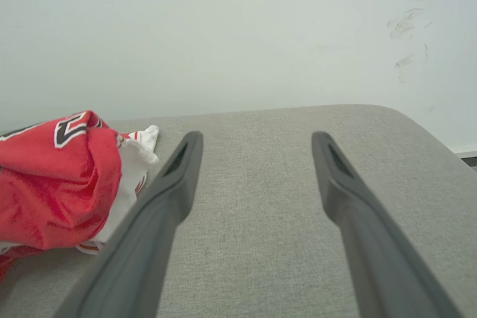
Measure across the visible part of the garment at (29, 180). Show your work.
Real span: about 9.9 cm
Edges: (8, 133), (60, 247)
Span in the image = sqrt((60 - 8)^2 + (247 - 133)^2) = 125 px
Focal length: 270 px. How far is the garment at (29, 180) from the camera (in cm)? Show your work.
Distance = focal length * real span / span in the image = 270 * 9.9 / 125 = 21.4 cm
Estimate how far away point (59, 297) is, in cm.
22.0
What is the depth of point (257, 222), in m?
0.28
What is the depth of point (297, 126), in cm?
45.0
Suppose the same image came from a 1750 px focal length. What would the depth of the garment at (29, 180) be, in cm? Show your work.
Distance = focal length * real span / span in the image = 1750 * 9.9 / 125 = 138.6 cm
